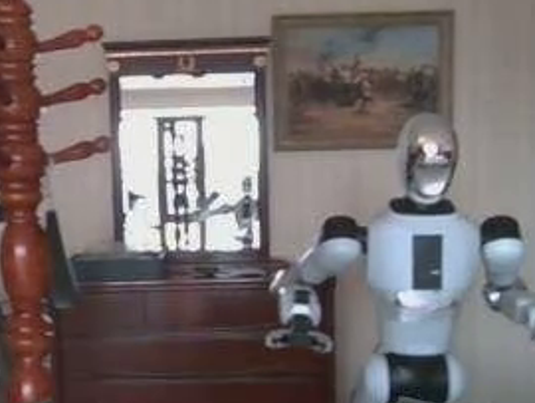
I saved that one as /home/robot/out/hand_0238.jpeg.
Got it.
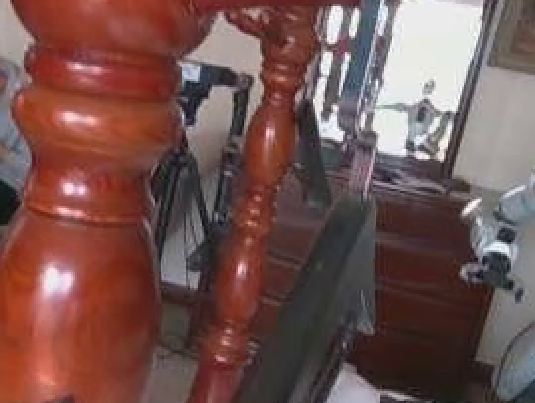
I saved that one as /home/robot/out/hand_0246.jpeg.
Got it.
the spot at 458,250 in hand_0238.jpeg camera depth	201 cm
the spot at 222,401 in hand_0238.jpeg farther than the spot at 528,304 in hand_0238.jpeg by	109 cm
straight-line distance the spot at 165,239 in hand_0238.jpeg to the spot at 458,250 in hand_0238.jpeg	179 cm
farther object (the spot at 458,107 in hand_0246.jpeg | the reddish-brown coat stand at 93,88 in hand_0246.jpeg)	The spot at 458,107 in hand_0246.jpeg
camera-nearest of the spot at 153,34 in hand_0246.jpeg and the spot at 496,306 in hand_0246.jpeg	The spot at 153,34 in hand_0246.jpeg
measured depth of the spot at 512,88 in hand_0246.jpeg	346 cm
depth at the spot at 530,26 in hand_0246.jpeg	339 cm
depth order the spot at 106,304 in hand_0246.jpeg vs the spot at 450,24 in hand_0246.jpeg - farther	The spot at 450,24 in hand_0246.jpeg
